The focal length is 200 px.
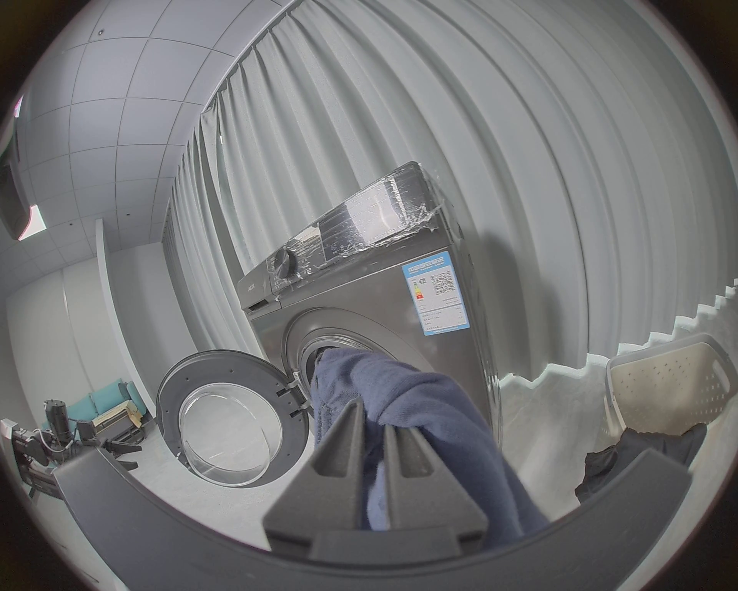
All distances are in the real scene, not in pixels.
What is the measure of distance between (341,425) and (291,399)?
533 mm

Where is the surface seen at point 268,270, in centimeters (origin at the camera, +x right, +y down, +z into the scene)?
(-23.4, -5.7, 43.0)

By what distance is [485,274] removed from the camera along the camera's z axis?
0.73 metres

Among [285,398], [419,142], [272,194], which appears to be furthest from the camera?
[272,194]

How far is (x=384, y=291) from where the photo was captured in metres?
0.30

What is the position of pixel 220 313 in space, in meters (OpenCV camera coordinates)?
(-1.412, 0.180, 1.622)

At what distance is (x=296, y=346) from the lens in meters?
0.48

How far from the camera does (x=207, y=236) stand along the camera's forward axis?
4.411 ft

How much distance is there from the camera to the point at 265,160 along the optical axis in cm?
101.8

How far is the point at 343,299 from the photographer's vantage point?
1.129ft

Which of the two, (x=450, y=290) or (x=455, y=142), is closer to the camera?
(x=450, y=290)

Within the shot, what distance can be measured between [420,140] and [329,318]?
774 mm

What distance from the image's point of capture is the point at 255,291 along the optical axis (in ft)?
1.57

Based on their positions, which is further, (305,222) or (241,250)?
(241,250)

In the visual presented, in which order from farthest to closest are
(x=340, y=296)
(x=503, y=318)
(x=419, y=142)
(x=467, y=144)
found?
(x=503, y=318) > (x=419, y=142) > (x=467, y=144) > (x=340, y=296)

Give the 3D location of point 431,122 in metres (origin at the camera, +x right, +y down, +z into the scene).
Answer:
(0.256, -0.720, 0.654)

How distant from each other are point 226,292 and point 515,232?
1.89m

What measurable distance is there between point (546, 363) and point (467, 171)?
91.4cm

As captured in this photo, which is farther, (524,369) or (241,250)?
(241,250)

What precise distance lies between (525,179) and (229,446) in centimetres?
132.0

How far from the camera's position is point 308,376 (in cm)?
49.8

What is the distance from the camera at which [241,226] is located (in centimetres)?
123.6

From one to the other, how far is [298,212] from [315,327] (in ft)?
2.95
